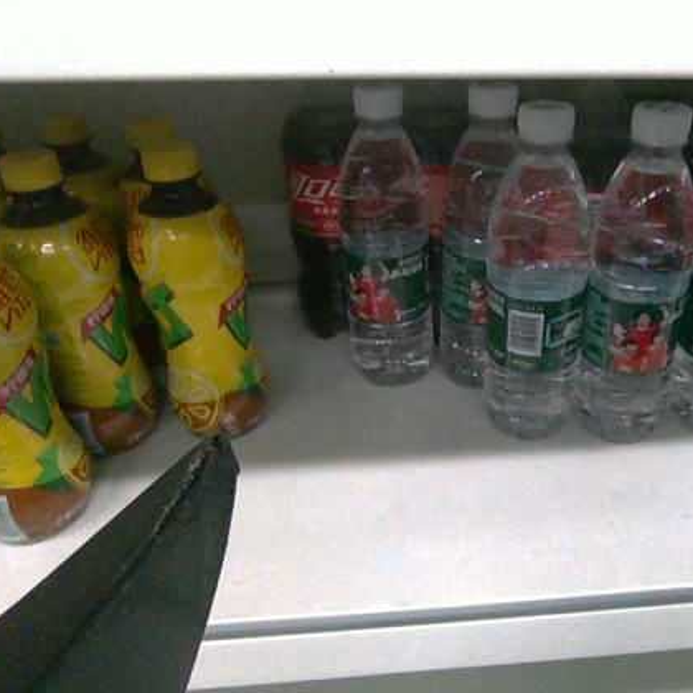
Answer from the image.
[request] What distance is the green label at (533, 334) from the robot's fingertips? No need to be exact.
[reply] About 12 in.
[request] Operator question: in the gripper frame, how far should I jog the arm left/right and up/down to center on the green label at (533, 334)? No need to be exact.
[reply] 2 in right / 6 in down.
